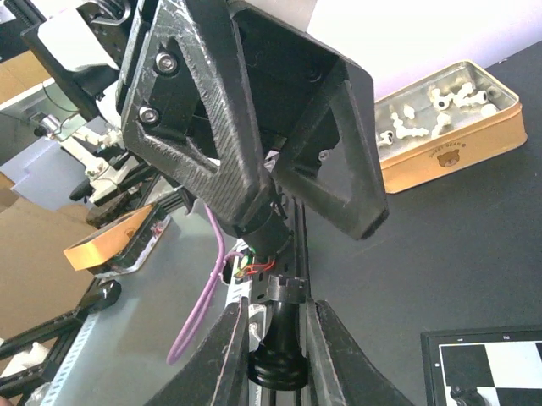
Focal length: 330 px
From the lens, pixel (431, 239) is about 37.0 cm away.
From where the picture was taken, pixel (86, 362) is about 57.4 cm away.
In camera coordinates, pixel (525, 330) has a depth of 24.6 cm.
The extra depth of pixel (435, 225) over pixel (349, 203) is 25.9 cm.
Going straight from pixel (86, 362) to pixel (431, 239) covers 59.1 cm.
